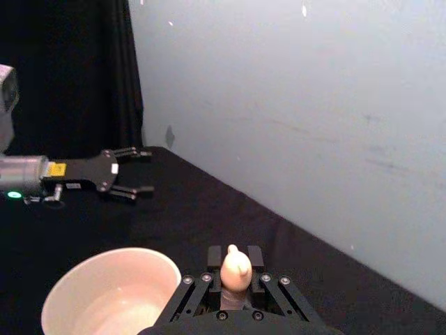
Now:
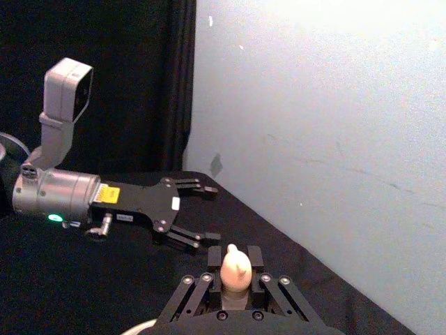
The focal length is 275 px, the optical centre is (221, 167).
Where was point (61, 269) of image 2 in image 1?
[34, 241]
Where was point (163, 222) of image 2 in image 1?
[105, 184]
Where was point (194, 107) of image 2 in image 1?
[142, 85]
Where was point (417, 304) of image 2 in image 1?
[323, 218]
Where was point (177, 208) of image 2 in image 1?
[116, 172]
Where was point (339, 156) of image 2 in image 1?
[258, 112]
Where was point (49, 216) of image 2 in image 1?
[9, 194]
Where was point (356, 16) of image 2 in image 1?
out of view
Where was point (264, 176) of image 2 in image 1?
[208, 140]
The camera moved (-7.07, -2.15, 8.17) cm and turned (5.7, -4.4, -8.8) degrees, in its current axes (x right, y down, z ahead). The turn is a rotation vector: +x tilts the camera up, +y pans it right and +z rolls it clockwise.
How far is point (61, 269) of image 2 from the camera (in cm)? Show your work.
Match in image 1: (34, 241)
Lens distortion: small
Without the rotation = (34, 241) rotated by (-5.7, 4.4, 8.8) degrees = (48, 239)
Shift in y = 239 − 269 = -30 px
Pixels from centre = 239 − 167 = 72 px
Depth = (focal length × move down − pixels from centre × move ahead) / shift = (275 × (-2.15) − 72 × 8.17) / (-30) = (-591.25 − 588.24) / (-30) = -1179.49 / (-30) = 39.3 cm
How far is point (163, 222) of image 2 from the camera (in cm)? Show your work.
Match in image 1: (105, 184)
Lens distortion: small
Without the rotation = (105, 184) rotated by (-5.7, 4.4, 8.8) degrees = (125, 195)
Shift in x = 125 − 163 = -38 px
Pixels from centre = 125 − 221 = -96 px
Depth = (focal length × move right − pixels from centre × move ahead) / shift = (275 × (-7.07) − (-96) × 8.17) / (-38) = (-1944.25 − (-784.32)) / (-38) = -1159.93 / (-38) = 30.5 cm
